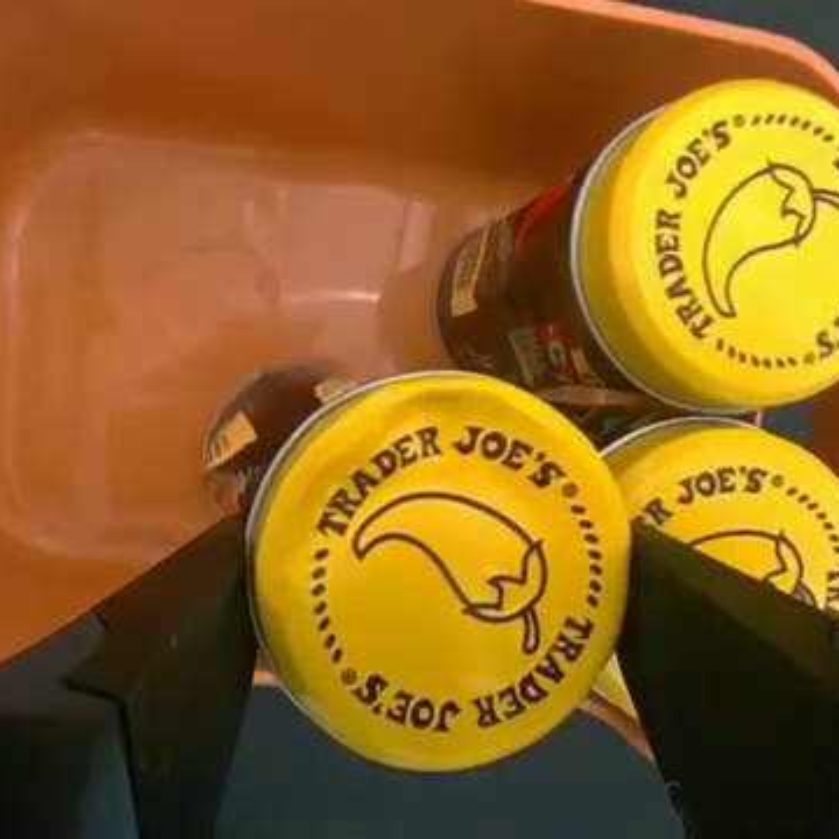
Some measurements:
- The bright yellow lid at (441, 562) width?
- Something like 2 inches.
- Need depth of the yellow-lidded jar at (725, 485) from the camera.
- Around 4 inches.
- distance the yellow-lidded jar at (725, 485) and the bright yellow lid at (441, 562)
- approx 2 inches
